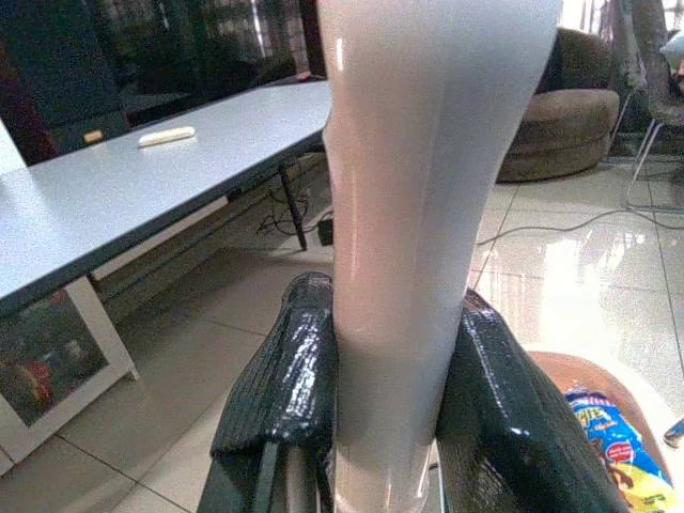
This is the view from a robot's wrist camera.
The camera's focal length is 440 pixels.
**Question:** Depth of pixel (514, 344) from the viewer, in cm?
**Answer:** 7.4 centimetres

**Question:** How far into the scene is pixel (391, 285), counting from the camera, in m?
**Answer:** 0.061 metres

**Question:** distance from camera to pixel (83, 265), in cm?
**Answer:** 47.5 centimetres

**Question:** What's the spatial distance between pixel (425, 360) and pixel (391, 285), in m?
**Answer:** 0.016 metres

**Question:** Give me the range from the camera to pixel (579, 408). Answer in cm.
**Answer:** 47.0 centimetres

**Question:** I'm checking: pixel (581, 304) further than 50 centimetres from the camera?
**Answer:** yes

